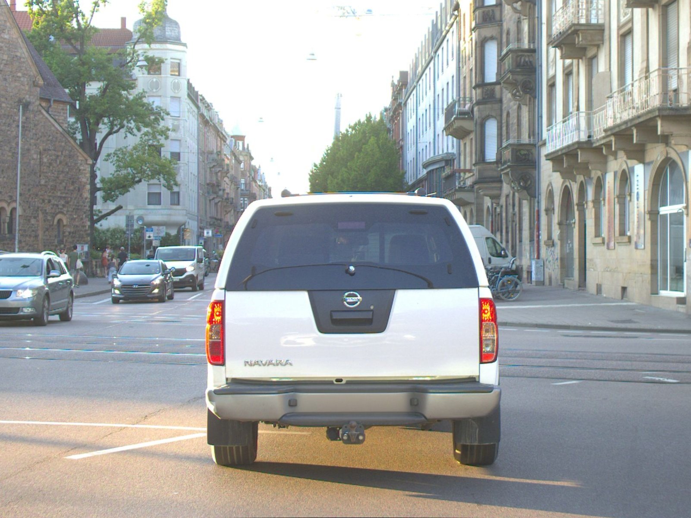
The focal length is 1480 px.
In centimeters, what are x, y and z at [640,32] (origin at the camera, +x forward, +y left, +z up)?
(4106, -818, 625)

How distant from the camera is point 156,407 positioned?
45.5ft

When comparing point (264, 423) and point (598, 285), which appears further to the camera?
point (598, 285)

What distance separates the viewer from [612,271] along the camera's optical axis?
44.5 m

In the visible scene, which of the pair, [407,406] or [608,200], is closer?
[407,406]

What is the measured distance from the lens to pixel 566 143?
47731mm

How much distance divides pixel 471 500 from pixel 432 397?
0.78 meters

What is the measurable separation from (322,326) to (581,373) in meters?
10.2

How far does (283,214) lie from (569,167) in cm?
4062

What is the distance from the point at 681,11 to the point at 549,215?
74.8 feet

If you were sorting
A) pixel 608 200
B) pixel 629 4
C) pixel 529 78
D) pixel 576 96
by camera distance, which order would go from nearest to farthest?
pixel 629 4 → pixel 608 200 → pixel 576 96 → pixel 529 78

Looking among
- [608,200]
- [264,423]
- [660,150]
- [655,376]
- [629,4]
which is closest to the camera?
[264,423]

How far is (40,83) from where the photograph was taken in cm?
7954

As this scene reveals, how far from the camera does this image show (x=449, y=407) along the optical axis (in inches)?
328

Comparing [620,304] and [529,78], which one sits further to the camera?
[529,78]

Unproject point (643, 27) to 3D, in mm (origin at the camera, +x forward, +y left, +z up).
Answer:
(40450, -8146, 6288)

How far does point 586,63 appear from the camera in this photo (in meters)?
49.3

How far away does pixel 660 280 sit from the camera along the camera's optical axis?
1505 inches

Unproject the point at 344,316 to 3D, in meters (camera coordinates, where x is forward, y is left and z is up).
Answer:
(8.39, 0.00, -0.32)

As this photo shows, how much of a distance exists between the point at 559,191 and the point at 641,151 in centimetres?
1645

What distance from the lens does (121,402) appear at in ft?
46.9

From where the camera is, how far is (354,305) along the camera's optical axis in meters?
8.40

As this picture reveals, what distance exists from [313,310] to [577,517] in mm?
1860
